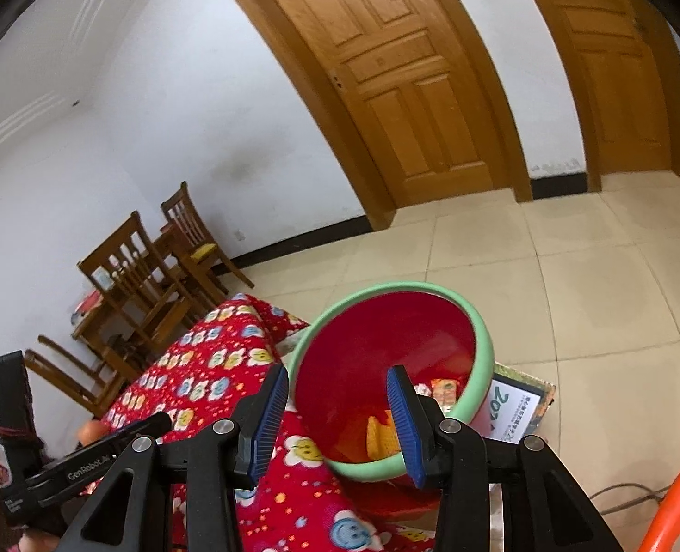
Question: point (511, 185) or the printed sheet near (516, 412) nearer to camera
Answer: the printed sheet near (516, 412)

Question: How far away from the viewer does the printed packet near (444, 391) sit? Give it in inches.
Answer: approx. 16.6 inches

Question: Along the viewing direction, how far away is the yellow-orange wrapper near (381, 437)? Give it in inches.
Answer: approx. 16.0 inches

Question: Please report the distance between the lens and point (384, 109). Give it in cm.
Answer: approx. 144.5 centimeters

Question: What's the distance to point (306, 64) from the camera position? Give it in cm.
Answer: approx. 125.9 centimeters

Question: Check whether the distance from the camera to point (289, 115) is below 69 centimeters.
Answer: no

